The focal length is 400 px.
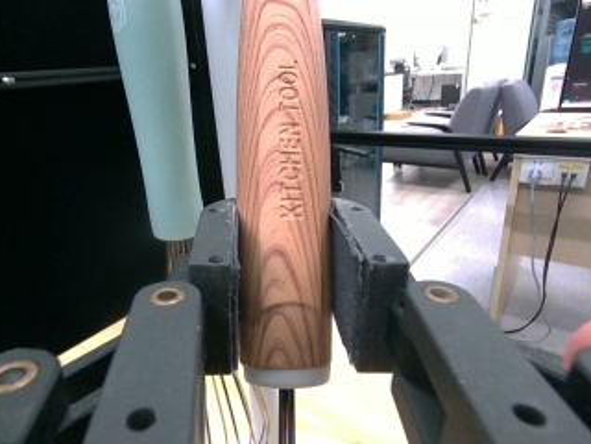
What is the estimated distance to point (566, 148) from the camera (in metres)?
0.950

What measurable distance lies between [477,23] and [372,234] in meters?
4.530

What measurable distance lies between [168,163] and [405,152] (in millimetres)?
3282

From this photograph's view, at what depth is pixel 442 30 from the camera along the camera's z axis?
158.22 inches

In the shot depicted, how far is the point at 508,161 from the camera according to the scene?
3.602 metres

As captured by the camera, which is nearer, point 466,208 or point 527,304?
point 527,304

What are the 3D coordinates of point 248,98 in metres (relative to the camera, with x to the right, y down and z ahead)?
(-0.012, -0.031, 0.101)

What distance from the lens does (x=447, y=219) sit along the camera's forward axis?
2.679 m

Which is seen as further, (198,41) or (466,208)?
(466,208)

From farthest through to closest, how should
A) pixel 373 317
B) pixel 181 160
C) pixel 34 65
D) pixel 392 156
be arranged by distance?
pixel 392 156
pixel 34 65
pixel 181 160
pixel 373 317

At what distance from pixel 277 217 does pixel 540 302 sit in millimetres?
1991

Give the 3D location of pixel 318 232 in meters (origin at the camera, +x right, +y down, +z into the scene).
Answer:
(0.005, 0.002, 0.097)

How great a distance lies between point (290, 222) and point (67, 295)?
1.328m

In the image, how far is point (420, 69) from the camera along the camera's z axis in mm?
4245

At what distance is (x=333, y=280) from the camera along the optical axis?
100 mm

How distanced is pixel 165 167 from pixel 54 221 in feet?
3.807

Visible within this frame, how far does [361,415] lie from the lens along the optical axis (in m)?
0.435

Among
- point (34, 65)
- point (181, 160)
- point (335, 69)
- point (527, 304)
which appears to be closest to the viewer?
point (181, 160)

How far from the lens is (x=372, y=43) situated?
1.747 metres

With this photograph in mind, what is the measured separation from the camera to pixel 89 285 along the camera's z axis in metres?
1.246

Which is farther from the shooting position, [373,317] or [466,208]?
[466,208]

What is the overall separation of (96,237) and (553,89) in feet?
13.304

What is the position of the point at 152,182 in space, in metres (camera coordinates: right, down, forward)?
(-0.058, -0.016, 0.158)
